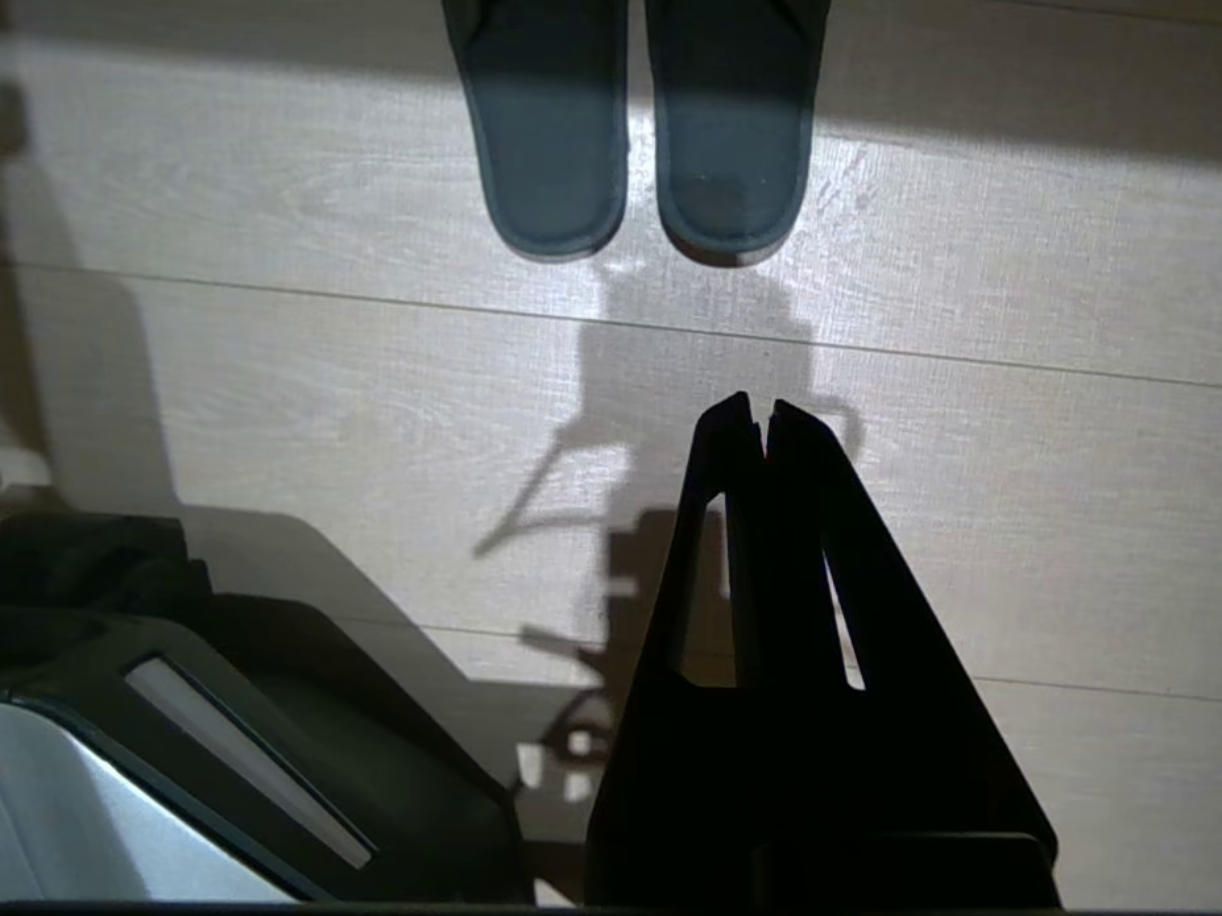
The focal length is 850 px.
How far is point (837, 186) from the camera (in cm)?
47.5
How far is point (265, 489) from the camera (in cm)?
50.6
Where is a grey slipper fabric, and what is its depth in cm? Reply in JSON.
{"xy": [537, 29], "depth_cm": 44.3}
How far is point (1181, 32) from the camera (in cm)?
45.9
